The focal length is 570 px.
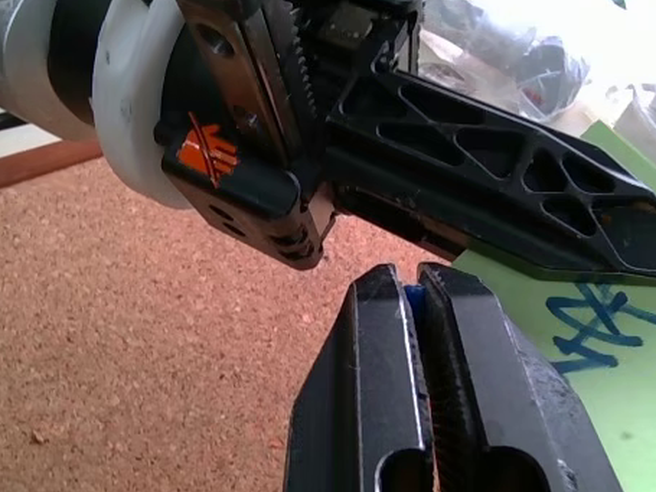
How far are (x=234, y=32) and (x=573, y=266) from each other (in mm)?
76

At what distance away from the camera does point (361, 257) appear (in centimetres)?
27.0

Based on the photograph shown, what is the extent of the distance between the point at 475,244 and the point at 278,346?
0.125m

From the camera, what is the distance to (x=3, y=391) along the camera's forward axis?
0.606 ft

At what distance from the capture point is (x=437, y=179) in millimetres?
115

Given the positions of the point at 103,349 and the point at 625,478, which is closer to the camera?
the point at 625,478

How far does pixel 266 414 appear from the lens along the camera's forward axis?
0.648 ft

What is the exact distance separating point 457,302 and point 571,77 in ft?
1.056

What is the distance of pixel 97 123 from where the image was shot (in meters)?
0.122

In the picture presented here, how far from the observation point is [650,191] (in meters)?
0.109

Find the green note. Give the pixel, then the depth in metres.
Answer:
[637,348], 0.107 metres

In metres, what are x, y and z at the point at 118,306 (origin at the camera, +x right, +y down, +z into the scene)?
(-0.081, 0.024, 0.220)

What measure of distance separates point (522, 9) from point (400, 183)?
29.4 centimetres

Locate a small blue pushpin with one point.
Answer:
[415,296]

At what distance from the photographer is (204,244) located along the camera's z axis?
0.255 meters

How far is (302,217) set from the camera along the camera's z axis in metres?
0.119

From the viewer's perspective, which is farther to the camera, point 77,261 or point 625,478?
point 77,261

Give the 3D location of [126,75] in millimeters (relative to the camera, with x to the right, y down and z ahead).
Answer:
(-40, -34, 114)

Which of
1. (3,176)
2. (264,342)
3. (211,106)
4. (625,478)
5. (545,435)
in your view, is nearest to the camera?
(545,435)
